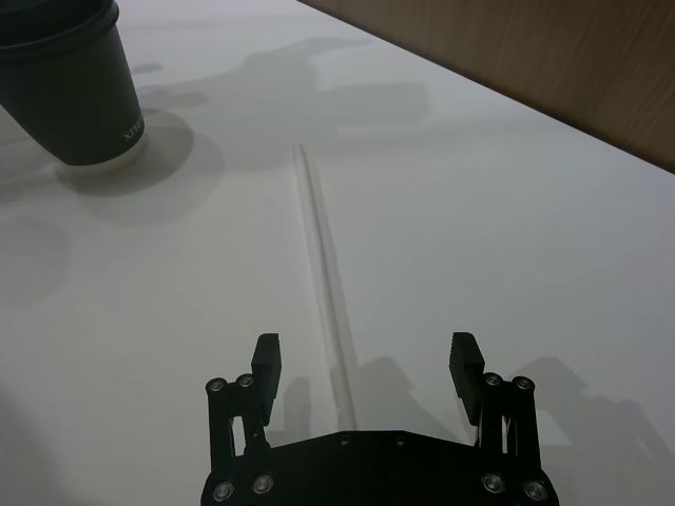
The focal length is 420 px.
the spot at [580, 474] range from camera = 18.2 centimetres
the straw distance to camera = 24.7 centimetres
